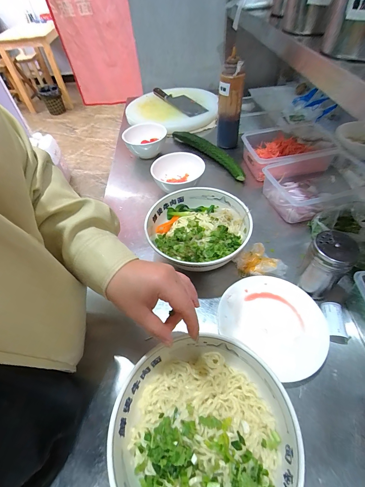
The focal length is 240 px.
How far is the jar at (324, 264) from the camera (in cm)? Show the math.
Edge pixels: (347, 234), (303, 291)
Physical size ≈ 11.8 cm
Apparent size = sqrt((347 - 303)^2 + (291 - 234)^2) = 72 px
Distance = focal length * physical size / apparent size = 240 * 11.8 / 72 = 39.3 cm
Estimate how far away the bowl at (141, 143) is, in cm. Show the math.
Edge pixels: (121, 138), (165, 138)
Physical size ≈ 14.2 cm
Apparent size = 165 - 121 = 44 px
Distance = focal length * physical size / apparent size = 240 * 14.2 / 44 = 77.5 cm
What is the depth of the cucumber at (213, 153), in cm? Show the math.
Edge pixels: (173, 132), (245, 179)
Physical size ≈ 26.3 cm
Apparent size = sqrt((245 - 173)^2 + (179 - 132)^2) = 86 px
Distance = focal length * physical size / apparent size = 240 * 26.3 / 86 = 73.4 cm
